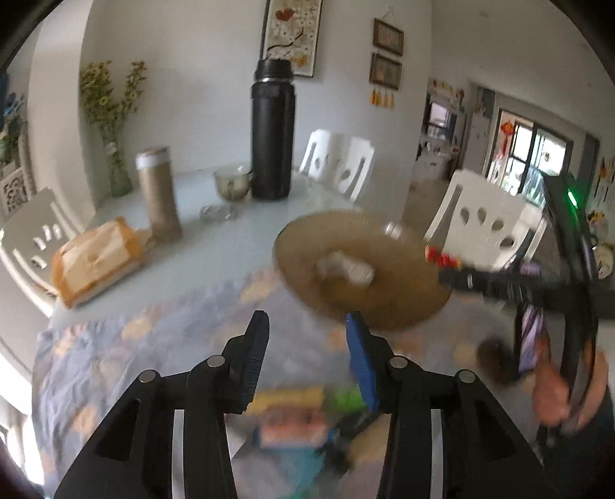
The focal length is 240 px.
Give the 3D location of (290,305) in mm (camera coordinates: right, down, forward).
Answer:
(-21, 70, 334)

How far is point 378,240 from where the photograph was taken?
0.42 meters

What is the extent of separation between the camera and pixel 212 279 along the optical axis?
364 millimetres

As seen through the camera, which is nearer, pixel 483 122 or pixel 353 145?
pixel 353 145

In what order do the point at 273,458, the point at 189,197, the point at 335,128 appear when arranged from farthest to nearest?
the point at 335,128 → the point at 189,197 → the point at 273,458

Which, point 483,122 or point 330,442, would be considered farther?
point 483,122

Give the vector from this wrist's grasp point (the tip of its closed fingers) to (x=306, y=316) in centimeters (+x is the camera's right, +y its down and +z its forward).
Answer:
(0.2, 4.8, 18.9)

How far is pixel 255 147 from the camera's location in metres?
0.56

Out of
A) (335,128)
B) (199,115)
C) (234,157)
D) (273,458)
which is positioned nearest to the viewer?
(273,458)

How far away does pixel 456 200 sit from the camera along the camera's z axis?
66.6cm

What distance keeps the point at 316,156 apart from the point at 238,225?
585mm

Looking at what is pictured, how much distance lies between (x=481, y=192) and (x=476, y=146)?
15.523 feet

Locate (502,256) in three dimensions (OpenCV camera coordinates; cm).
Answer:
(59.9, 0.0, 53.4)

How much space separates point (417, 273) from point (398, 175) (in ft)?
4.65

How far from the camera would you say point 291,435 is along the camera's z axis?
0.16 metres

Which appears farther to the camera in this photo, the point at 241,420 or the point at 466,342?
the point at 466,342

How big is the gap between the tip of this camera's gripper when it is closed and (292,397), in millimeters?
140

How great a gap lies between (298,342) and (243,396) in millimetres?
234

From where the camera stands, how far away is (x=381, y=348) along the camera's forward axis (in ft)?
0.28

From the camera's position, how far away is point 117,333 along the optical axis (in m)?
0.25

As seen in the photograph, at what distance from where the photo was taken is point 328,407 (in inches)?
8.47

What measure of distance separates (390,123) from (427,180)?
3449mm

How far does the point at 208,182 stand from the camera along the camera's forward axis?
0.75 metres

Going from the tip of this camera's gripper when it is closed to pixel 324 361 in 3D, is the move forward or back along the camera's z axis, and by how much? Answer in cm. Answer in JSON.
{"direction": "forward", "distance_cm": 13.4}

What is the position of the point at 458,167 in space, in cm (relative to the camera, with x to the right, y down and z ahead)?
(324.0, -189.1, 396.3)

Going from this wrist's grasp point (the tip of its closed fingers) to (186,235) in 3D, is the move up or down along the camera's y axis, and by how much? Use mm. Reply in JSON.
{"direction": "up", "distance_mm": 80}

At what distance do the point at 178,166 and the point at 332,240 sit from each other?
0.77m
